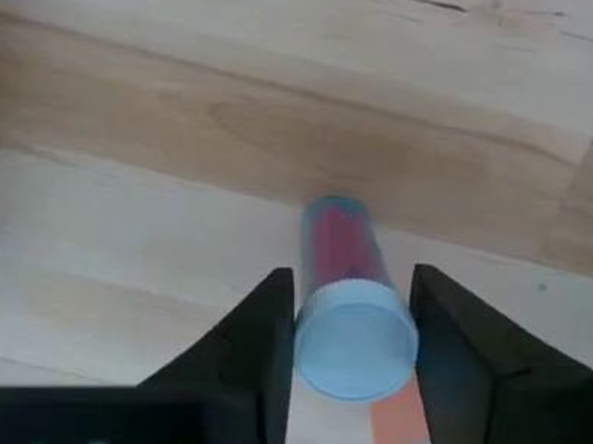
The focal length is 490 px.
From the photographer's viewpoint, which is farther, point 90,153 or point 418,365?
point 90,153

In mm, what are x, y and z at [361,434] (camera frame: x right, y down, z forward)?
(25, 82, 189)

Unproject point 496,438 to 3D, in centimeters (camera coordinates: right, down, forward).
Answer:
(2.7, 2.9, 6.6)

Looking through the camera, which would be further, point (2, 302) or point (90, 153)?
point (2, 302)

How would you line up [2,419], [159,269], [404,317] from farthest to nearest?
[159,269], [404,317], [2,419]

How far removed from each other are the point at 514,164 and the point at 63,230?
14.5cm

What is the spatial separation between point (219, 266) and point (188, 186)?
0.029 meters

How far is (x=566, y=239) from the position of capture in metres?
0.152

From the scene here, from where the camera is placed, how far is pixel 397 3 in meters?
0.128

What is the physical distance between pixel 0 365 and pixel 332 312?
15.7cm

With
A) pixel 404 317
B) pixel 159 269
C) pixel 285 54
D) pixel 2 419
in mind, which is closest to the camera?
pixel 2 419

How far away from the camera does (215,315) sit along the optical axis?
172mm

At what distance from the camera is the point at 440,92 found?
136 millimetres

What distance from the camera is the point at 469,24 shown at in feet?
0.422

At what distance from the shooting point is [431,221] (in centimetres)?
15.2

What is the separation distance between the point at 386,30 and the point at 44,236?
0.419 feet

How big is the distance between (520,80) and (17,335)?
0.191m

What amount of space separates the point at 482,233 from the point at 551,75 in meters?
0.050

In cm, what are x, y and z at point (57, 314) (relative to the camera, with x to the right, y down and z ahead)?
(-8.6, 3.3, 17.6)

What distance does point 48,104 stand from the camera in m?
0.145

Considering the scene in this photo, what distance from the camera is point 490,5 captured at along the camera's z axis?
126 millimetres

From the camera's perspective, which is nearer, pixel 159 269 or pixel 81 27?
pixel 81 27

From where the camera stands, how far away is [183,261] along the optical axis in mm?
164
